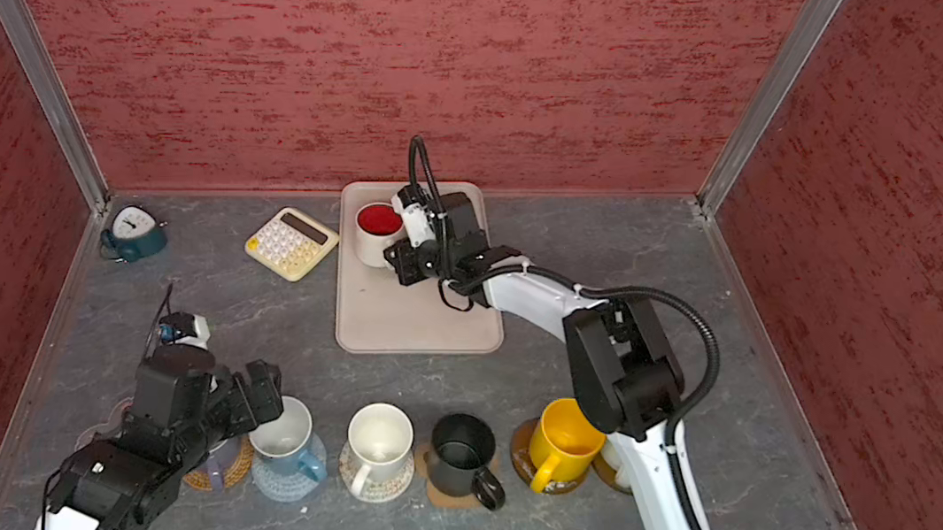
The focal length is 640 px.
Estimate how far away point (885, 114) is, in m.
0.85
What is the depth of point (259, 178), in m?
1.25
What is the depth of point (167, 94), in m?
1.09
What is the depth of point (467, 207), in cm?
87.1
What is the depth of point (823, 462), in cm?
96.0
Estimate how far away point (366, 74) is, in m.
1.05
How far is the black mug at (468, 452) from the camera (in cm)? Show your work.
True size ≈ 10.6 cm
Endpoints: (468, 413), (468, 492)
Size in pixels = 492 - 413 = 79 px
Distance from the camera = focal length · true size / size in pixels = 640 · 10.6 / 79 = 85.9 cm
